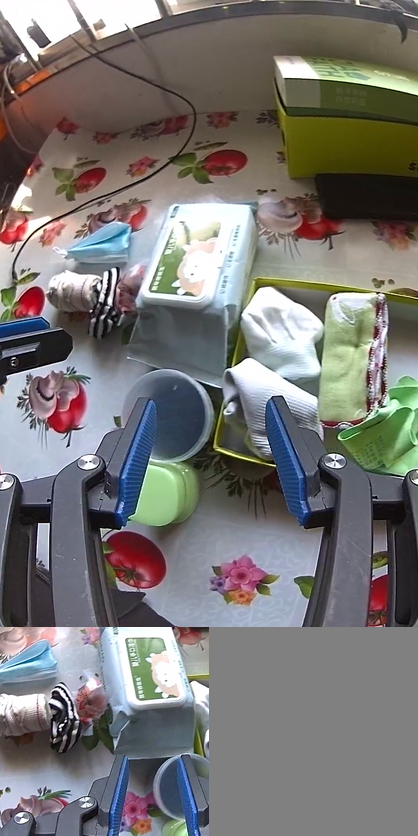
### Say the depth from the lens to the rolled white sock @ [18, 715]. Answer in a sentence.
The rolled white sock @ [18, 715] has a depth from the camera of 0.222 m.

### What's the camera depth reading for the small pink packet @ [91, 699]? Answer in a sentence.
Relative to the camera, the small pink packet @ [91, 699] sits at a depth of 0.239 m.

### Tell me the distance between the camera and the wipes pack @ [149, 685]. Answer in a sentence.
The image puts the wipes pack @ [149, 685] at a depth of 0.211 m.

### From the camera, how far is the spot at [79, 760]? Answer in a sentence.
The camera is separated from the spot at [79, 760] by 0.256 m.

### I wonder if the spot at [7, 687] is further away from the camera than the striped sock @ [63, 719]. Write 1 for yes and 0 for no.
1

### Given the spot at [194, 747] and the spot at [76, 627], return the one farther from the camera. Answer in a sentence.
Of the spot at [194, 747] and the spot at [76, 627], the one with the larger depth is the spot at [76, 627].

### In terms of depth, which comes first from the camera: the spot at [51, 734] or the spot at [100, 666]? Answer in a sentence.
Checking the spot at [51, 734] against the spot at [100, 666], the one with less depth is the spot at [51, 734].

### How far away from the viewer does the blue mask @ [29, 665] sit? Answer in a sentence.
The camera sees the blue mask @ [29, 665] at a depth of 0.252 m.

